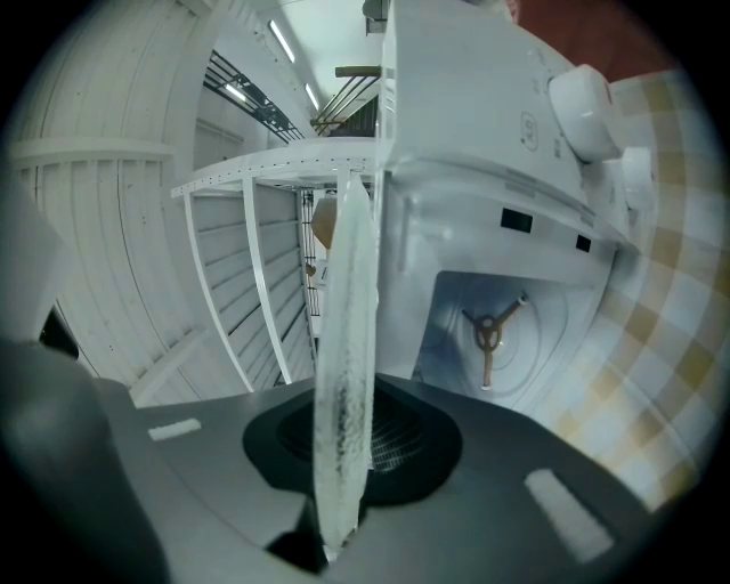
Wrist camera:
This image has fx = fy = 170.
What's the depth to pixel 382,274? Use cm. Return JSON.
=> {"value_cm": 9.2}
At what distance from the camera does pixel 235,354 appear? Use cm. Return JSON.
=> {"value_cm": 109.3}
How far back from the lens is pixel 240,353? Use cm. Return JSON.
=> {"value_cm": 115.3}
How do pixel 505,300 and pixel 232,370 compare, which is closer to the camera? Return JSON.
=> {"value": "pixel 505,300"}
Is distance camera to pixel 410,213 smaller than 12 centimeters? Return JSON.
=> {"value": true}
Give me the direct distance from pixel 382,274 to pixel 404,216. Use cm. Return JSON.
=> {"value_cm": 3.2}
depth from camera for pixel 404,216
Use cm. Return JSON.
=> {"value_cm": 7.7}
